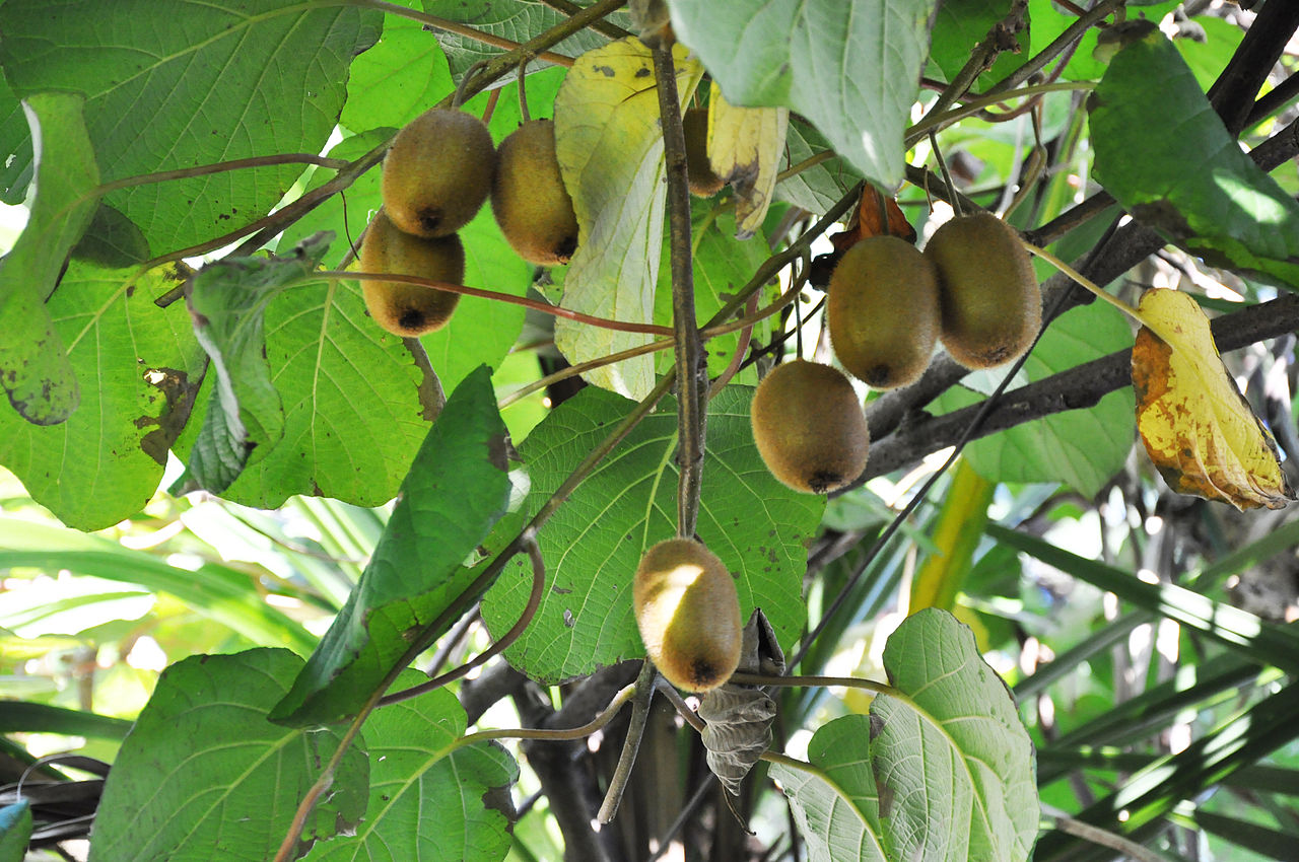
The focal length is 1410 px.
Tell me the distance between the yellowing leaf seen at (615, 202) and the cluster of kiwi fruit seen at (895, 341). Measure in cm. 14.4 cm
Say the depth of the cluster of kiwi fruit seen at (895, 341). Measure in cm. 56.8 cm
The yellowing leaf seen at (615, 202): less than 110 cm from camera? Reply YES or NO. YES
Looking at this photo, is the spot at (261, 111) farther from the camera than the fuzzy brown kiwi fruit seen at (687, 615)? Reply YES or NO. YES
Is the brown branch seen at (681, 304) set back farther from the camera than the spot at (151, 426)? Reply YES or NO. NO
